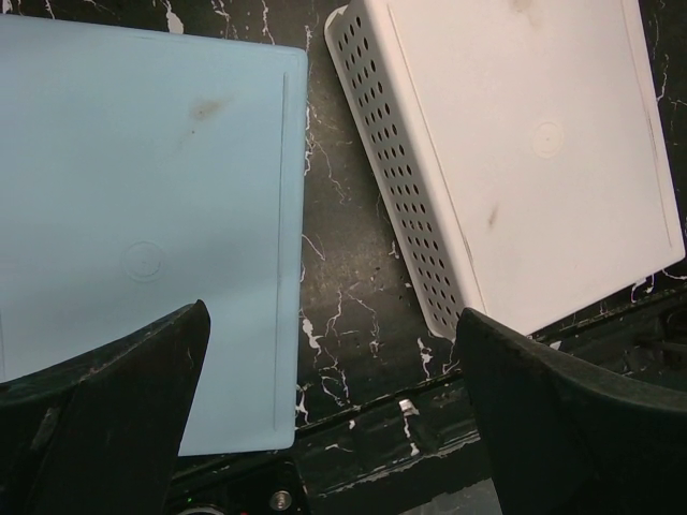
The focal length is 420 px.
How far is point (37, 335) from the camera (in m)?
0.246
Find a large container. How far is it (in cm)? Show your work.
Location: (507, 113)
Endpoints: (377, 179), (661, 124)
Span in the image = √((661 − 377)² + (179 − 124)²) = 289 px
Real span ≈ 21.3 cm
Depth = focal length × real span ÷ span in the image = 420 × 21.3 ÷ 289 = 31.0 cm
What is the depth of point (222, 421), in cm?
27.8
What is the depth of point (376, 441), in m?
0.402
